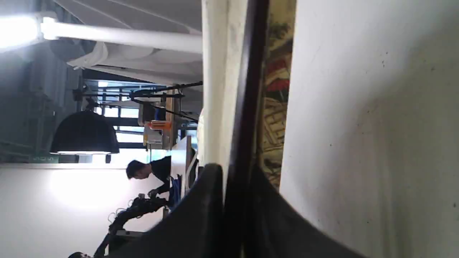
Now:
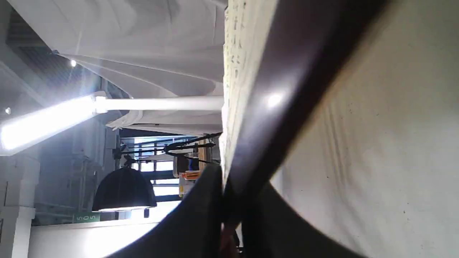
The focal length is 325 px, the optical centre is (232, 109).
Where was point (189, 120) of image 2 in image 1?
[159, 67]
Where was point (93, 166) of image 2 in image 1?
[52, 106]
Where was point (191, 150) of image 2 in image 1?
[159, 99]
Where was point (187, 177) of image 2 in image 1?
[152, 126]
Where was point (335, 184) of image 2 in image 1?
[341, 152]
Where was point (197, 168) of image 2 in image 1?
[163, 118]
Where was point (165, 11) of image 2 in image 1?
out of view
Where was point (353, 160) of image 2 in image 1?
[377, 126]
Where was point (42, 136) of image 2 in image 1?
out of view
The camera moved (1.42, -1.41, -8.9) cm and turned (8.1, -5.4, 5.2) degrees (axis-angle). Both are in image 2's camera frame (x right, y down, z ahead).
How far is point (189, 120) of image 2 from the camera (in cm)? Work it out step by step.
Same point in image 1: (159, 67)
Lens distortion: small
Corrected for the turn = (159, 67) rotated by (-8.1, 5.4, -5.2) degrees = (190, 119)
Shift in x = 190 - 189 = 1 px, too small to triangulate
Depth by eye ≈ 301.7 cm
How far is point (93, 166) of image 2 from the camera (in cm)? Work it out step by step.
Same point in image 1: (52, 106)
Lens distortion: small
Corrected for the turn = (52, 106) rotated by (-8.1, 5.4, -5.2) degrees = (91, 166)
Shift in x = 91 - 93 = -2 px, too small to triangulate
Depth by eye ≈ 591.8 cm
